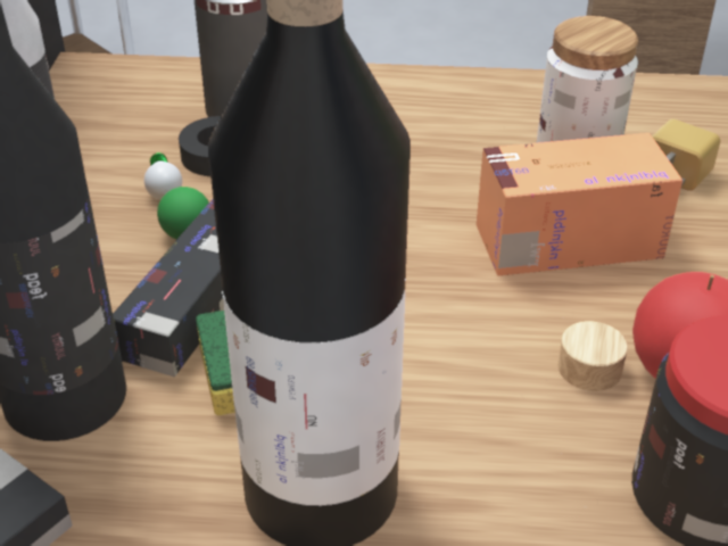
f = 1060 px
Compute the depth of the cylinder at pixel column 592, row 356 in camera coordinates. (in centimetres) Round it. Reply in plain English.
66 cm.
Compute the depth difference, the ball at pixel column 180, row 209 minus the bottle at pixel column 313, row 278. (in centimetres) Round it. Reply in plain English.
Around 31 cm, I think.
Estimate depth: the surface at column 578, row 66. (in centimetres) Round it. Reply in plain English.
It's roughly 77 cm from the lens.
